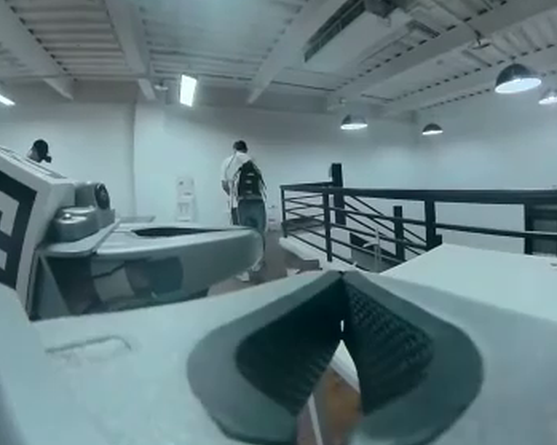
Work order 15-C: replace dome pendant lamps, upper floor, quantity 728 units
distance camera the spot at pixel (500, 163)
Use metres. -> It's about 4.09 m away.
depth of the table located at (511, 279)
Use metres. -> The depth is 0.57 m.
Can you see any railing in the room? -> Yes, there is a dark railing on the right side of the view.
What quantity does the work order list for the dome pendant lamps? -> 728 units
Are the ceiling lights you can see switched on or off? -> The lights hanging from the ceiling are switched on.
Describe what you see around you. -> I'm in a large room with white walls, an exposed beamed ceiling and several lights overhead. A person with a backpack stands facing away from me near the far wall, and another person's head shows at the left. Pale gripper parts fill the foreground, with a dark railing off to the right.
